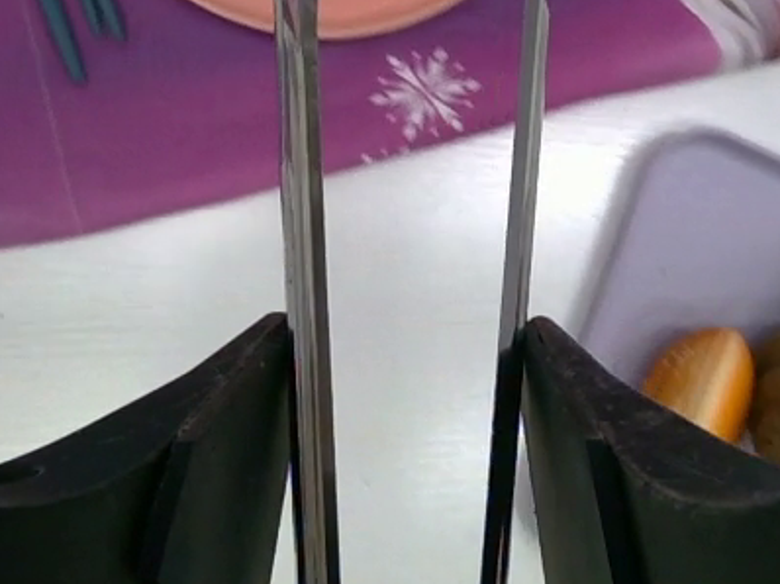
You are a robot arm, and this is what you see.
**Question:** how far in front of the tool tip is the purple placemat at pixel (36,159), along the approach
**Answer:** 13.2cm along the approach axis.

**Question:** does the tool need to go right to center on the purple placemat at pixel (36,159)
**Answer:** No

